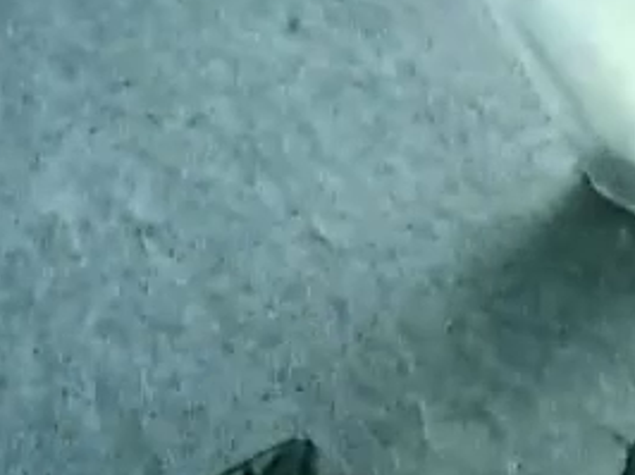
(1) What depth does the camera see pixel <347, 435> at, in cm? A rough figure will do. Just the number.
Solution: 28
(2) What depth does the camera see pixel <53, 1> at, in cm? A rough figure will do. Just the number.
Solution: 37
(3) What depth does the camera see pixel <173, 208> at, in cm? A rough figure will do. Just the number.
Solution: 32
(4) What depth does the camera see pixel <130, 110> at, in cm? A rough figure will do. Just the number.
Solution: 35
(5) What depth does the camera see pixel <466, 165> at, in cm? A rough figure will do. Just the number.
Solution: 34
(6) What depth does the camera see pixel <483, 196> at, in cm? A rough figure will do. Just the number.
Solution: 33
